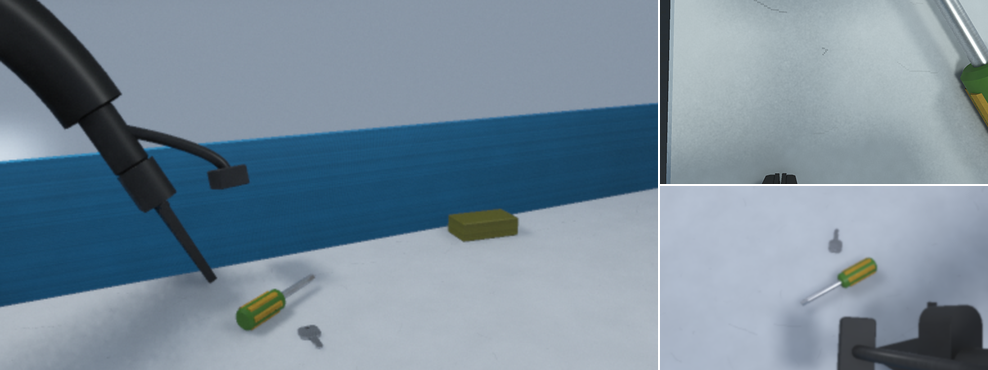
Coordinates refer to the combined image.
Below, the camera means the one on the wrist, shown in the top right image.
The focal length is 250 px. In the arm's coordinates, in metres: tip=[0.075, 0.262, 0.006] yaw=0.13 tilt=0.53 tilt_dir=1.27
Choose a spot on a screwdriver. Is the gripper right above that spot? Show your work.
Screwdriver: pixel (984, 67)
Spot straight below the gripper: (780, 180)
Gap right in the picture ≈ 0.090 m
Gap up in the picture ≈ 0.048 m
Picture right, in the arm's axes = (cos(yaw), sin(yaw)) = (cos(0.13), sin(0.13)) = (0.992, 0.130)
Picture up, in the arm's axes = (-sin(yaw), cos(yaw)) = (-0.130, 0.992)
Move = gap right × picture right + gap up × picture up = 0.090 × (0.992, 0.130) + 0.048 × (-0.130, 0.992) = (0.083, 0.059) m
Target = tip + move = (0.075, 0.262) + (0.083, 0.059) = (0.158, 0.321) m
Distance to move = √(0.083² + 0.059²) = 0.102 m
Lined up (within 0.02 m)? 0.102 ≥ 0.02, so no
